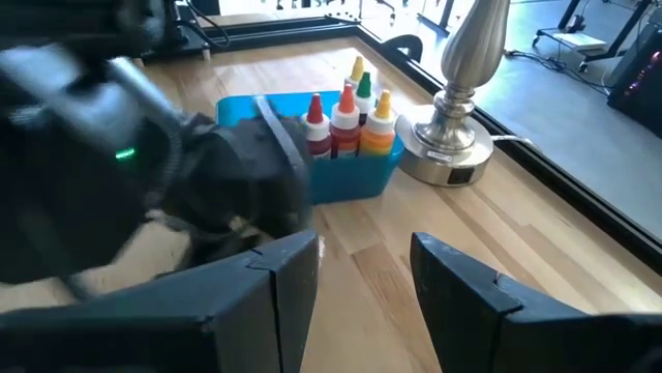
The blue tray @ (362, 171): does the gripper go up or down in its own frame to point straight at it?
down
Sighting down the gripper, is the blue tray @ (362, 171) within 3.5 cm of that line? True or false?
false
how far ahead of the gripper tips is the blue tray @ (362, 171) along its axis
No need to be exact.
approximately 23 cm
